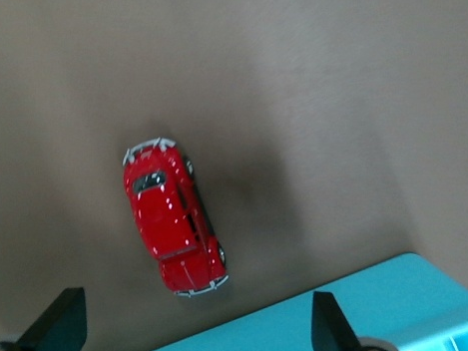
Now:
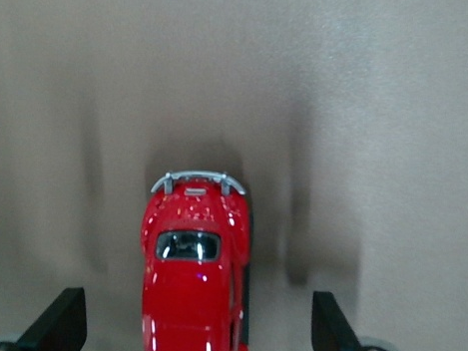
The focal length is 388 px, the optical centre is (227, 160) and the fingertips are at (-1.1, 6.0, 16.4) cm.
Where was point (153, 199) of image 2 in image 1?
[125, 168]
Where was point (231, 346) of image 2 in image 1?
[193, 229]
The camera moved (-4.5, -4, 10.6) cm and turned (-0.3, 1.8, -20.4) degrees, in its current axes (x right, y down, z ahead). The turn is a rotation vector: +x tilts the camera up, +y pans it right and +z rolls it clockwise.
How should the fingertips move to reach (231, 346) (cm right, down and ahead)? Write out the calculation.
Same point in image 1: (193, 229)
Lens distortion: small
With the camera's turn undone = (193, 229) rotated by (0.3, -1.8, 20.4) degrees = (159, 209)
Shift in y = 209 − 346 = -137 px
Pixels from centre = 209 − 160 = 49 px
Depth = (focal length × move down − pixels from centre × move ahead) / shift = (388 × (-4) − 49 × 10.6) / (-137) = (-1552 − 519.4) / (-137) = -2071.4 / (-137) = 15.1 cm
Right of the camera = (x − centre x) × depth / focal length = (231 − 227) × 15.1 / 388 = 0.2 cm
Down from the camera = (y − centre y) × depth / focal length = (346 − 160) × 15.1 / 388 = 7.2 cm
Offset = (right, down, depth) − fingertips = (0.2, 7.2, 15.1) − (-1.1, 6.0, 16.4) = (1.3, 1.2, -1.3) cm
If I closed now, would that point be between the fingertips? maybe
